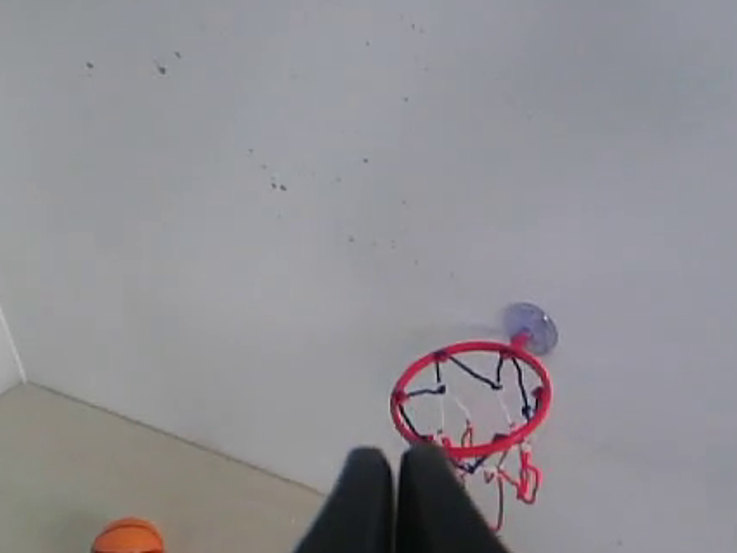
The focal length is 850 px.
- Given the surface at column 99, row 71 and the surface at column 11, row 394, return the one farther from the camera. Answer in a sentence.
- When the surface at column 99, row 71 and the surface at column 11, row 394 are compared by camera distance, the farther is the surface at column 11, row 394.
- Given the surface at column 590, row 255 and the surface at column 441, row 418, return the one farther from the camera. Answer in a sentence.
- When the surface at column 590, row 255 and the surface at column 441, row 418 are compared by camera distance, the farther is the surface at column 441, row 418.
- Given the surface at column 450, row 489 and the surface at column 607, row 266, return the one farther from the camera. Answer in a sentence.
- When the surface at column 450, row 489 and the surface at column 607, row 266 are compared by camera distance, the farther is the surface at column 607, row 266.
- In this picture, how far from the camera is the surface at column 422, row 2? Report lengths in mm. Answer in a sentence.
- The estimated depth of the surface at column 422, row 2 from the camera is 530 mm.
